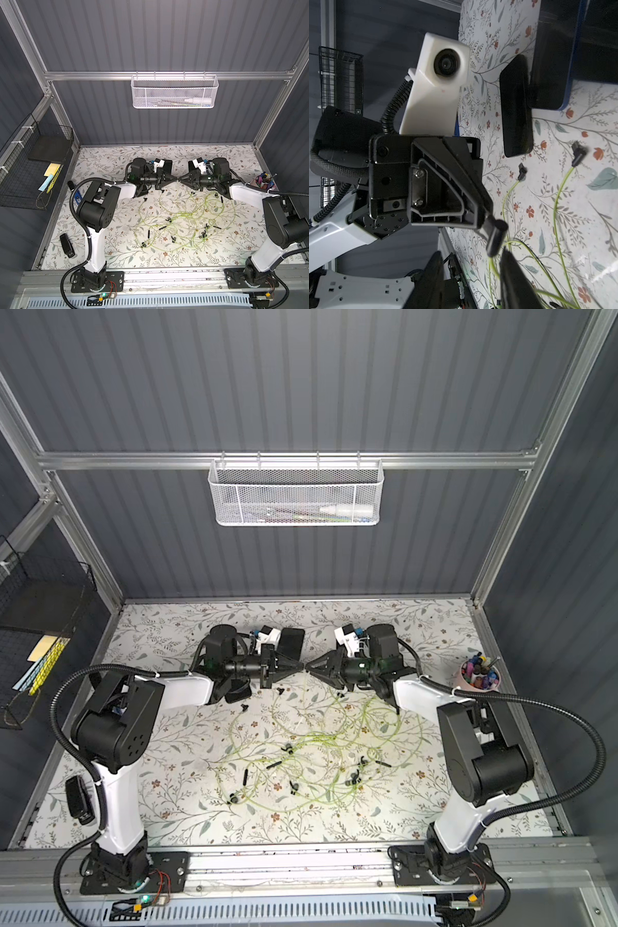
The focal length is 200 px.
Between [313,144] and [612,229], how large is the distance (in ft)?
0.939

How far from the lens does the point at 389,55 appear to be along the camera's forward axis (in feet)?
2.138

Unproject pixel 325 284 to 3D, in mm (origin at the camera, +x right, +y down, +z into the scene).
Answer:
(-251, 222, 383)

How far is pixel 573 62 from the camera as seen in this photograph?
209 mm

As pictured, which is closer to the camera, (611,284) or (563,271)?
(611,284)

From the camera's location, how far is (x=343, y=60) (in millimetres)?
562

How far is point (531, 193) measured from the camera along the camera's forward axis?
0.283 metres

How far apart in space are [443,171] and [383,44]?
65.5 centimetres

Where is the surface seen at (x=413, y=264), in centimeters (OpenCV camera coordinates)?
(-19.6, 40.2, 80.4)

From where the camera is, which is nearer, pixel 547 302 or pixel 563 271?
pixel 563 271

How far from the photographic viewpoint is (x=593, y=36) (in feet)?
0.615

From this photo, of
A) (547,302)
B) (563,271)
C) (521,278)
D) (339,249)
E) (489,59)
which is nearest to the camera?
(521,278)

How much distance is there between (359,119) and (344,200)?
0.391 ft

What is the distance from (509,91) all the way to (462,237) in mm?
391

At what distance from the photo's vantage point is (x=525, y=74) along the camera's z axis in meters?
0.293

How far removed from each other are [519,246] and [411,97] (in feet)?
0.864

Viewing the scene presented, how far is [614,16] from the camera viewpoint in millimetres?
168

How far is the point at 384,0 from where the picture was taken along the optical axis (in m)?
0.622

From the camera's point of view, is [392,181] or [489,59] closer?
[392,181]

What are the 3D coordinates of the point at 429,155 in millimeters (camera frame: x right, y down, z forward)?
(-23, 0, 138)

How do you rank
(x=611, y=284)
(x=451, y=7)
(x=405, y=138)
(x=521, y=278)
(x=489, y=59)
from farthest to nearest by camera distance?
(x=451, y=7)
(x=489, y=59)
(x=611, y=284)
(x=405, y=138)
(x=521, y=278)

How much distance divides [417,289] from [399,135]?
104 mm

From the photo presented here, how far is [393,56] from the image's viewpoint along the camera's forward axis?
0.655 m
